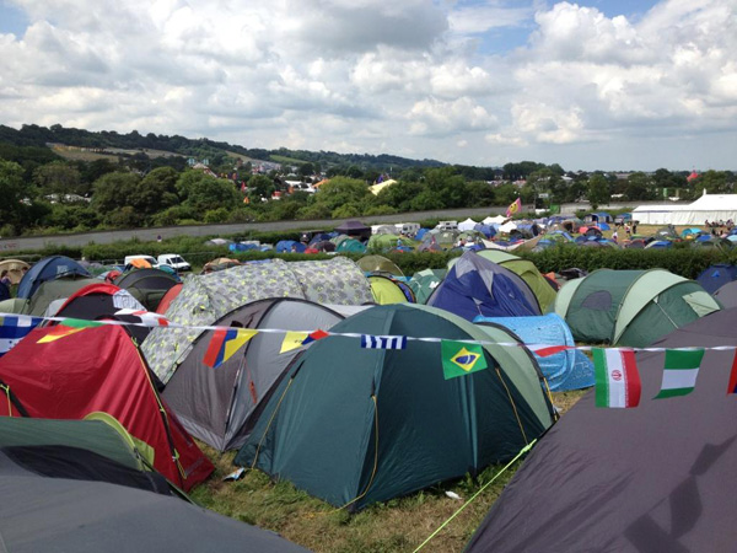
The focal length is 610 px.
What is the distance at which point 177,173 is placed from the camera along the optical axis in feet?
231

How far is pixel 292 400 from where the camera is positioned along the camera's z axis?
599 cm

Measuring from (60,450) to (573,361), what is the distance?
24.2 ft

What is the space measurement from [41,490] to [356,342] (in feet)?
11.2

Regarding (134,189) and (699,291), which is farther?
(134,189)

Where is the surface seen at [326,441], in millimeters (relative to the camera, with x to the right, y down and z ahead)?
(-385, 1503, 5555)

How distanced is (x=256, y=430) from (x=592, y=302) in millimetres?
8204

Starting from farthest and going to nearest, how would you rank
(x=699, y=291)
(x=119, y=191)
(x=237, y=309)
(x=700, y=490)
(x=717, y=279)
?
1. (x=119, y=191)
2. (x=717, y=279)
3. (x=699, y=291)
4. (x=237, y=309)
5. (x=700, y=490)

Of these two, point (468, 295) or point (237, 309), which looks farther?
point (468, 295)

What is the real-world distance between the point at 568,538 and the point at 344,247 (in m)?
31.5

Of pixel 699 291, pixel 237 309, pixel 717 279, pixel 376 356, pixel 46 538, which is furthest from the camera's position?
pixel 717 279

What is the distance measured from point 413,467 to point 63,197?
78.7 metres

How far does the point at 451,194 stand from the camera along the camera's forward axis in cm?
7406

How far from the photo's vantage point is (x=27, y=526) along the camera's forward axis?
2330 millimetres

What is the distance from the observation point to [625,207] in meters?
73.1

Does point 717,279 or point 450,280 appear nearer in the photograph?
point 450,280

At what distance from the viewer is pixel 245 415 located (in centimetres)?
696

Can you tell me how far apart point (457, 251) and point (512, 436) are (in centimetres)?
1955

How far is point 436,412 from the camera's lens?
18.3ft

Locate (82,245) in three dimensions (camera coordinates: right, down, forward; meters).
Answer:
(-18.19, -2.00, 38.91)

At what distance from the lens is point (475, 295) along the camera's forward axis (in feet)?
41.3

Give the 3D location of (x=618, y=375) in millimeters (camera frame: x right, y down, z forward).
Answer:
(1515, 599, 3701)

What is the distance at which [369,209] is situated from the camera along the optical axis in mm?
68812
